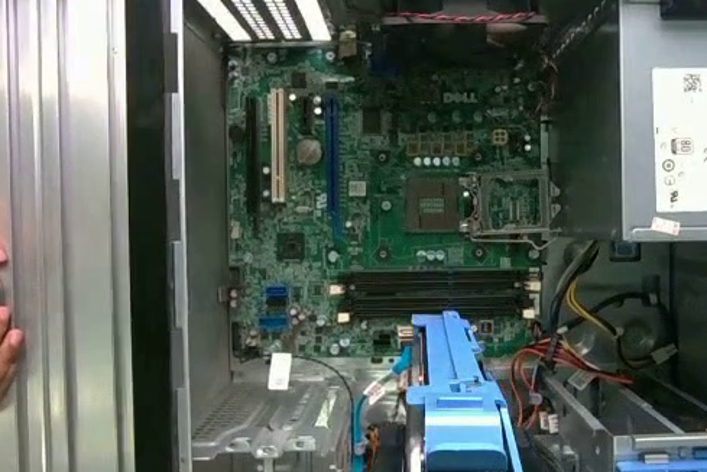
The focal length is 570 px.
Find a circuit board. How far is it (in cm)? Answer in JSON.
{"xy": [389, 194], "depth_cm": 44.7}
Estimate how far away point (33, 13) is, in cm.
45.6
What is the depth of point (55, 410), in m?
0.461
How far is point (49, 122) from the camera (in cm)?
45.7
